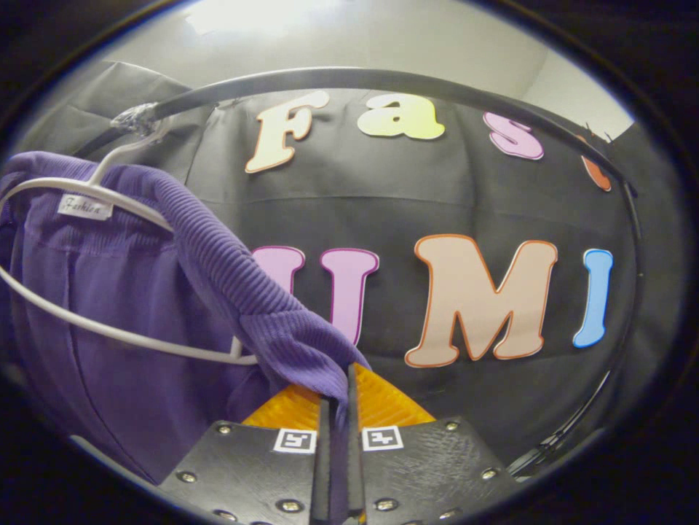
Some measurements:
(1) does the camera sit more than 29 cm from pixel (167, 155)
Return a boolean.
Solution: True
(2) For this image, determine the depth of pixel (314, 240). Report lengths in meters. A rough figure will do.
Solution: Roughly 0.48 m.
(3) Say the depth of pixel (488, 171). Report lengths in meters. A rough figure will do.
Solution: Approximately 0.46 m.
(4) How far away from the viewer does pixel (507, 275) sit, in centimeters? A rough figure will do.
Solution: About 40 cm from the camera.
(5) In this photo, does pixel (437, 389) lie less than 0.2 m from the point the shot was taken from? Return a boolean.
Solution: False
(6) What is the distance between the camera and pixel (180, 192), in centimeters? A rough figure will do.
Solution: Pixel (180, 192) sits about 10 cm away.
